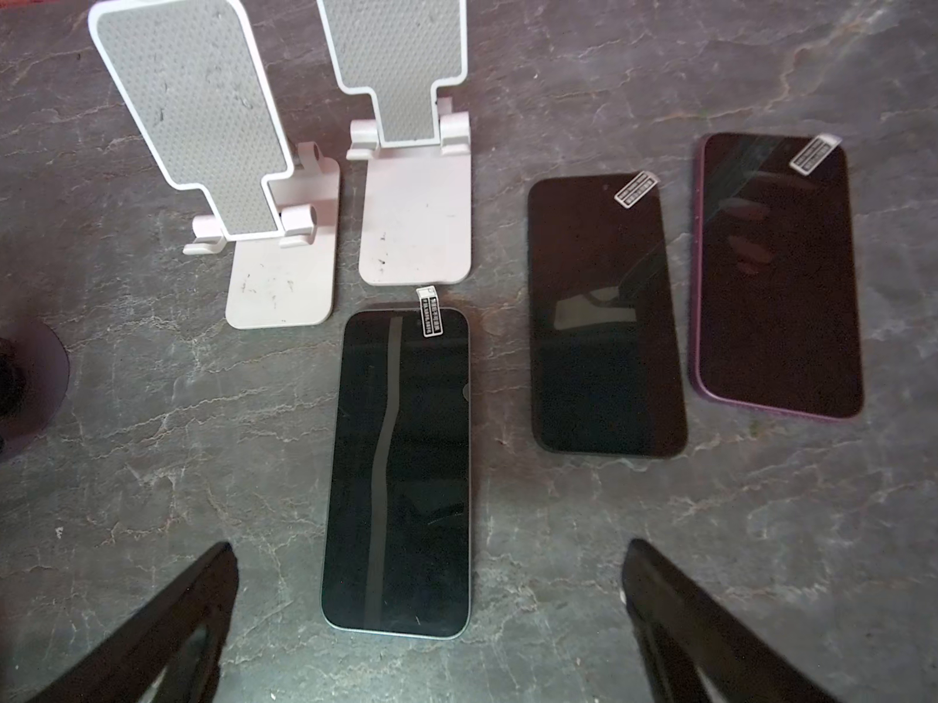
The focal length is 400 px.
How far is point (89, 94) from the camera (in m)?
0.323
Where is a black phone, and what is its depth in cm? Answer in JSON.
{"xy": [608, 389], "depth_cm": 19.7}
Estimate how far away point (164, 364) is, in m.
0.240
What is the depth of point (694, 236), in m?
0.217
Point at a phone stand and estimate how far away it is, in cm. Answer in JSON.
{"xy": [397, 45], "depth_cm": 18.4}
